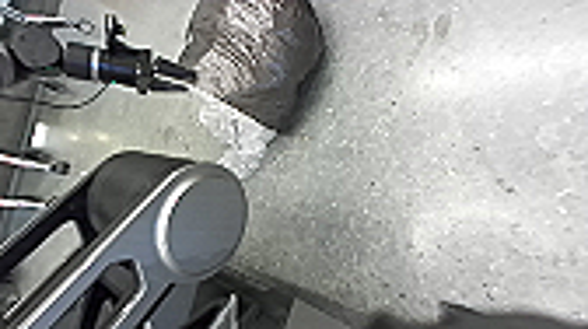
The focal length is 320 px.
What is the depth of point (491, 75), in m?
0.483
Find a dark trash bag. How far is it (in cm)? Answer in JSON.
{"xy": [253, 47], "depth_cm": 57.7}
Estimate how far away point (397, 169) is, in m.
0.540
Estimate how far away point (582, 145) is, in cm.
40.0
